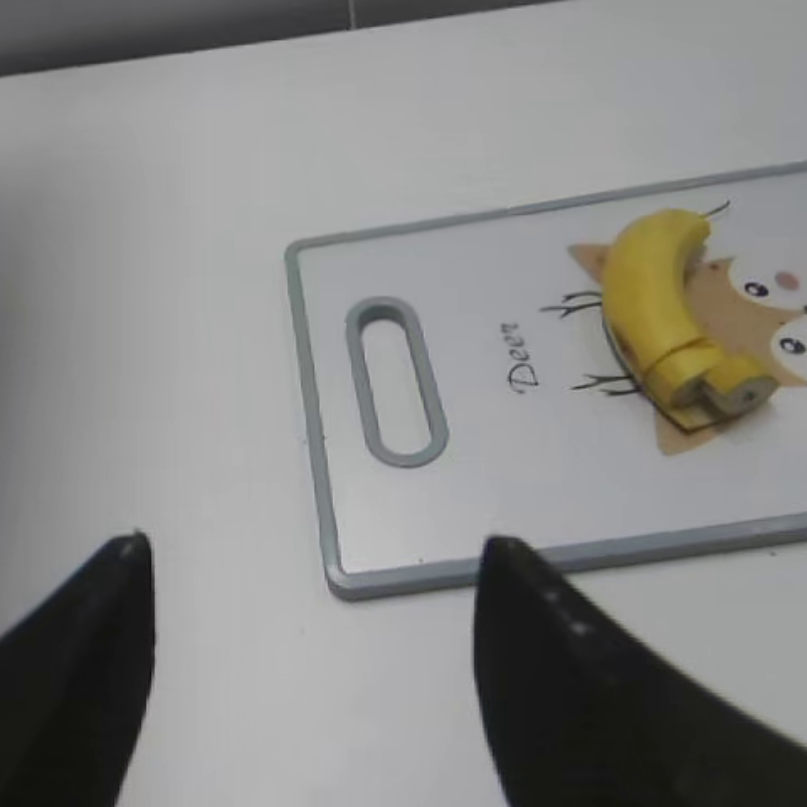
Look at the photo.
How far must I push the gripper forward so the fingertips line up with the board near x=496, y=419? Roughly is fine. About 26 cm
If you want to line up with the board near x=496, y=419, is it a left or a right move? Right
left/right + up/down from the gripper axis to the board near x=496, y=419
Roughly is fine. 9 cm right and 8 cm down
